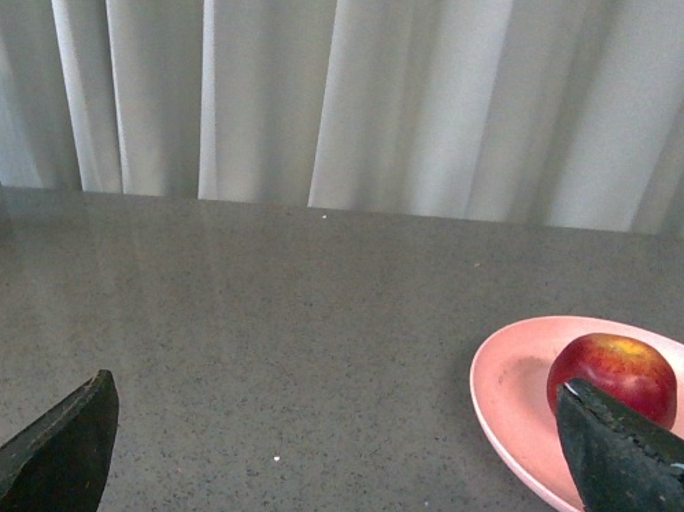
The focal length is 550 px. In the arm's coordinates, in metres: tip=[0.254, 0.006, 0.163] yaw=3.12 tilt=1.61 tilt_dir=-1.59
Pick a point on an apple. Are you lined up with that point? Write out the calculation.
Apple: pixel (618, 363)
Where the gripper would land if lowered straight down: below the image
Gap right in the image: about 0.225 m
Gap up in the image: about 0.217 m
Image right, in the arm's axes = (cos(yaw), sin(yaw)) = (cos(3.12), sin(3.12)) = (-1.000, 0.022)
Image up, in the arm's axes = (-sin(yaw), cos(yaw)) = (-0.022, -1.000)
Move = gap right * image right + gap up * image up = 0.225 * (-1.000, 0.022) + 0.217 * (-0.022, -1.000) = (-0.230, -0.212) m
Target = tip + move = (0.254, 0.006) + (-0.230, -0.212) = (0.024, -0.206) m
Distance to move = sqrt((-0.230)^2 + (-0.212)^2) = 0.313 m
Lined up (within 0.02 m)? 0.313 >= 0.02, so no
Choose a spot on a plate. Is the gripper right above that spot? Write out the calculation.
Plate: pixel (511, 363)
Where the gripper would land if lowered straight down: below the image
Gap right in the image: about 0.195 m
Gap up in the image: about 0.294 m
Image right, in the arm's axes = (cos(yaw), sin(yaw)) = (cos(3.12), sin(3.12)) = (-1.000, 0.022)
Image up, in the arm's axes = (-sin(yaw), cos(yaw)) = (-0.022, -1.000)
Move = gap right * image right + gap up * image up = 0.195 * (-1.000, 0.022) + 0.294 * (-0.022, -1.000) = (-0.201, -0.290) m
Target = tip + move = (0.254, 0.006) + (-0.201, -0.290) = (0.053, -0.284) m
Distance to move = sqrt((-0.201)^2 + (-0.290)^2) = 0.353 m
Lined up (within 0.02 m)? 0.353 >= 0.02, so no
